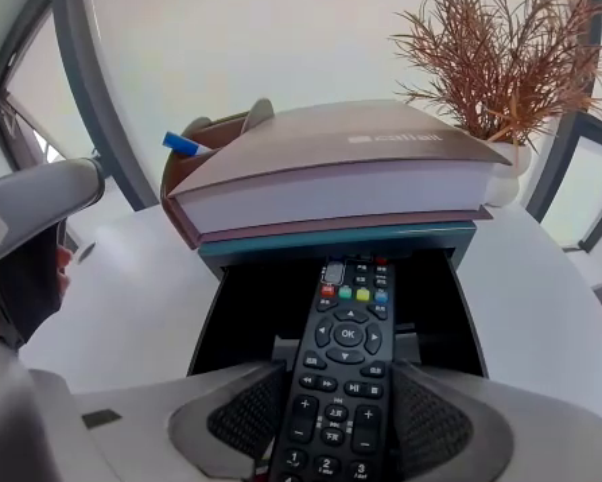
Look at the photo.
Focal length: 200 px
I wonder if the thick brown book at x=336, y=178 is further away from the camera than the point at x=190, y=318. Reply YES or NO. NO.
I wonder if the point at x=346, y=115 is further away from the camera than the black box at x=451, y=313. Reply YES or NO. YES.
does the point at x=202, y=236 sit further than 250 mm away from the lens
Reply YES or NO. NO.
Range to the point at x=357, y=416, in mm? 60 mm.
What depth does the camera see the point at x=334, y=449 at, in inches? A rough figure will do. 2 in.
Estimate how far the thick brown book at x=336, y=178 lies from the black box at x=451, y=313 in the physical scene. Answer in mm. 83 mm.
